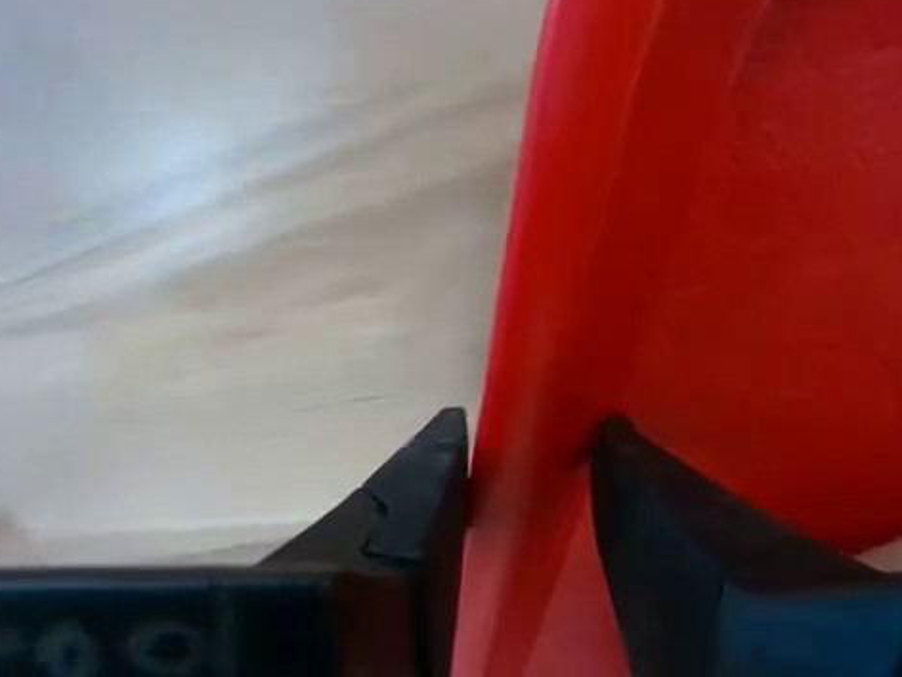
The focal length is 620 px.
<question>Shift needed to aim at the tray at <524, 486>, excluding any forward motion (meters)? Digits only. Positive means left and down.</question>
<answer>[0.003, 0.004]</answer>
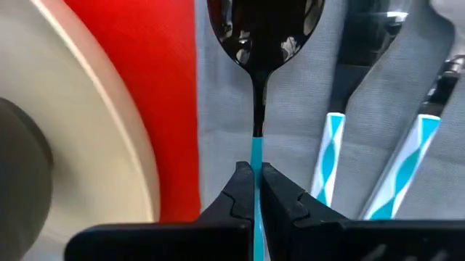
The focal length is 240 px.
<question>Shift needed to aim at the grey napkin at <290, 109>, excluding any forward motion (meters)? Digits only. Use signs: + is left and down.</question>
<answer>[-0.013, -0.028]</answer>
